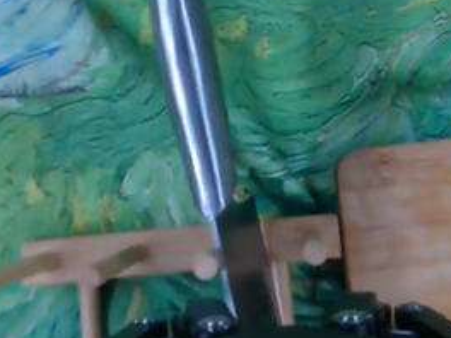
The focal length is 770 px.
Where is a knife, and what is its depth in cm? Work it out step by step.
Pixel: (183, 36)
Edge pixels: (178, 138), (228, 125)
Size in pixels = √((228 - 178)² + (138 - 125)²) = 52 px
Actual size ≈ 2.0 cm
Depth = focal length · actual size / size in pixels = 770 · 2.0 / 52 = 29.6 cm
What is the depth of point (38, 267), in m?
0.36
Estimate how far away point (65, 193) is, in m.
0.40
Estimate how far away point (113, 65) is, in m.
0.41
